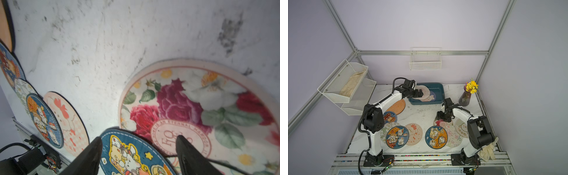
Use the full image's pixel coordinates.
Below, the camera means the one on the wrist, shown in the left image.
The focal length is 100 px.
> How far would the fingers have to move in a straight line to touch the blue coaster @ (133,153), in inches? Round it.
Roughly 3in.
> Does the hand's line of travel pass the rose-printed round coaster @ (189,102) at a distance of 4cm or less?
No.
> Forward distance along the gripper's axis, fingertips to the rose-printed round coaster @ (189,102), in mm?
Roughly 24mm.
